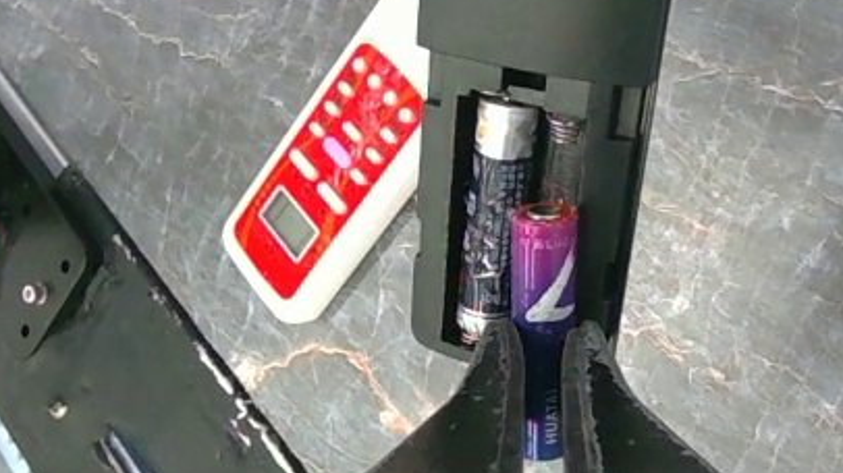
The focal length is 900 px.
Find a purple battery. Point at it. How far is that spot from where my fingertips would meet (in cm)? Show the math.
Where the fingertips would meet: at (548, 338), depth ≈ 15.0 cm
Purple battery: at (547, 223), depth ≈ 13.5 cm
Ahead = object depth − fingertip depth = 13.5 − 15.0 = -1.5 cm
Right of the fingertips ≈ 0.0 cm
Down from the fingertips ≈ -1.9 cm
Distance = √(ahead² + right² + down²) = √((-1.5)² + 0.0² + (-1.9)²) = 2.4 cm
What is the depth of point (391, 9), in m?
0.318
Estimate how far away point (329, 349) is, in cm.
34.5
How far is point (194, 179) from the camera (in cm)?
38.1
